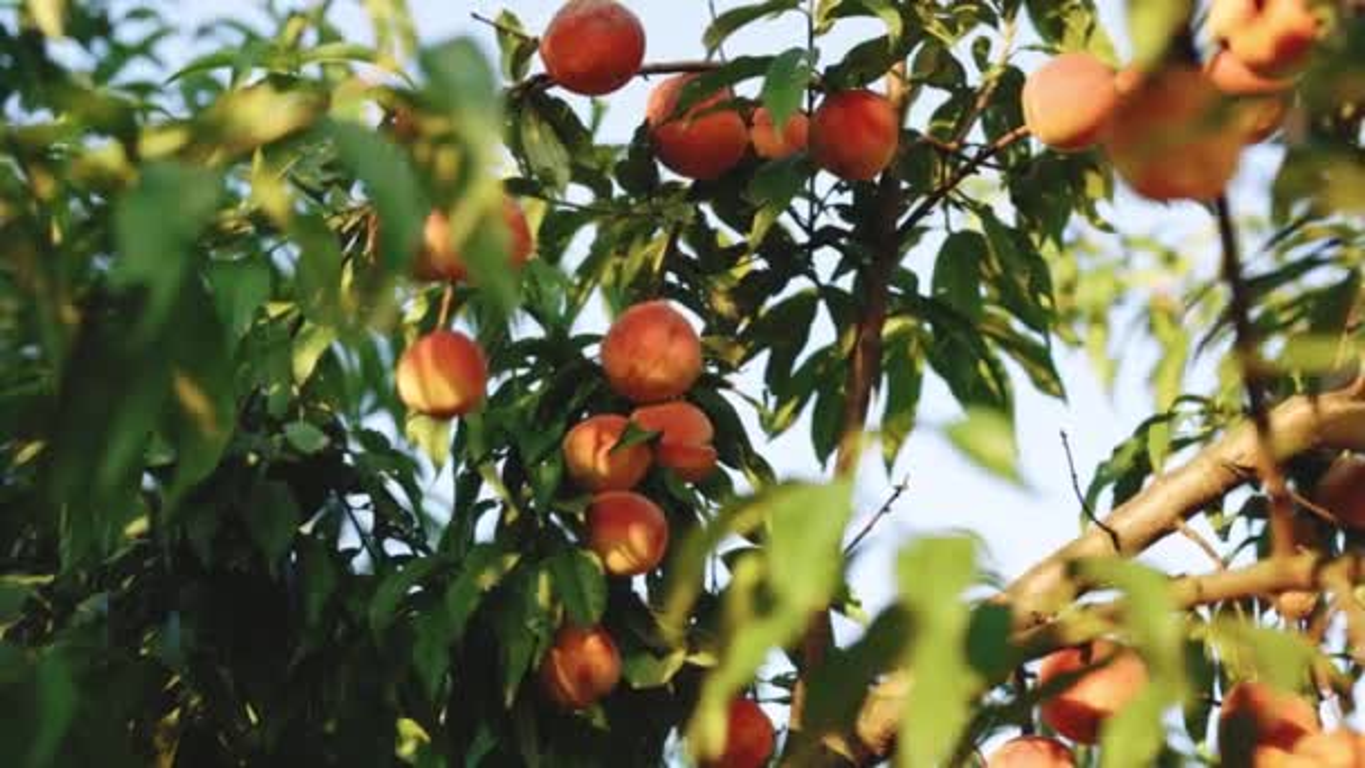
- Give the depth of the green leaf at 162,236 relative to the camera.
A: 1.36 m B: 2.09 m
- A
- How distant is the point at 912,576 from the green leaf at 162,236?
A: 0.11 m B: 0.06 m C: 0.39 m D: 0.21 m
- C
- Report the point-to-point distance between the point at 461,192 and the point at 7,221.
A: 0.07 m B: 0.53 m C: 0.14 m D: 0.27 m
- D
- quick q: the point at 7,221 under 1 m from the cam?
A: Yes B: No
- B
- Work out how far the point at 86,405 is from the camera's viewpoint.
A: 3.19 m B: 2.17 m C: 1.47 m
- C
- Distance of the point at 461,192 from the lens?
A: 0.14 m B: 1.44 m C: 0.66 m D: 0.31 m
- B
